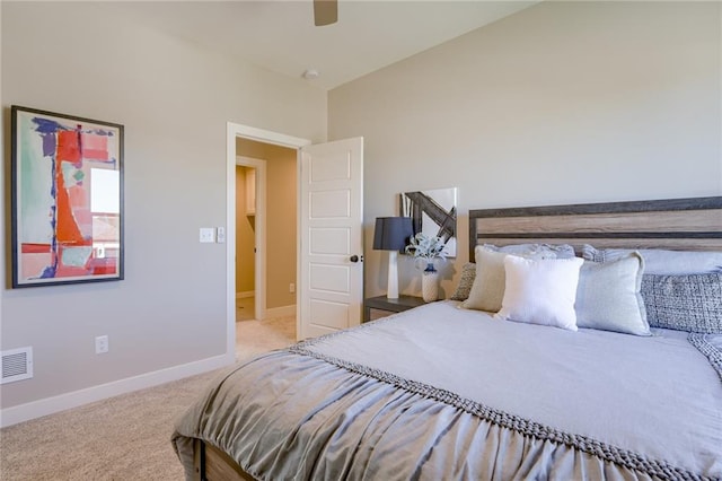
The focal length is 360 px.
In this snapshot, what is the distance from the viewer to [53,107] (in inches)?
93.0

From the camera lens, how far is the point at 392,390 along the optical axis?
1010mm

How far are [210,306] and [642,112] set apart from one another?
3.46 meters

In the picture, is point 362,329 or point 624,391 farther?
point 362,329

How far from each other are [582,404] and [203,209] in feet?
9.80

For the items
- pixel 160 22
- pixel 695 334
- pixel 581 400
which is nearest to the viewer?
pixel 581 400

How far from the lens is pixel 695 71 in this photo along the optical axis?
2.07m

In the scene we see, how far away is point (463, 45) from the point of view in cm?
300

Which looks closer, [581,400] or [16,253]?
[581,400]

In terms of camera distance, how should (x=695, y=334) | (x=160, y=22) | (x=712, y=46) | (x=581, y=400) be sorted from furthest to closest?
(x=160, y=22), (x=712, y=46), (x=695, y=334), (x=581, y=400)

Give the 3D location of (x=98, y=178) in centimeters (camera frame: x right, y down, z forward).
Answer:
(-180, -42, 250)

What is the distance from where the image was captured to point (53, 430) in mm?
2145

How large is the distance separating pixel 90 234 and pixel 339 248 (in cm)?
197

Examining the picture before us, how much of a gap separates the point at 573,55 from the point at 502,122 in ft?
1.94

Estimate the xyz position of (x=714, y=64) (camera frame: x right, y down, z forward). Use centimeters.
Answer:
(196, -97, 202)

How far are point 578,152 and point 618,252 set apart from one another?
75 centimetres

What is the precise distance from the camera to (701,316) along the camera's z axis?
1.64m

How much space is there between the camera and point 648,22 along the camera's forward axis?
220 centimetres

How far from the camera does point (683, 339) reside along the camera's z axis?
154 cm

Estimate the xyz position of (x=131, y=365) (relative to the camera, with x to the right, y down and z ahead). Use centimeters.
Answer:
(-172, 93, 272)

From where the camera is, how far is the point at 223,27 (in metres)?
2.82

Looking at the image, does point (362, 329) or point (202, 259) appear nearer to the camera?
point (362, 329)

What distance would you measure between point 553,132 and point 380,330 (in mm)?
1931
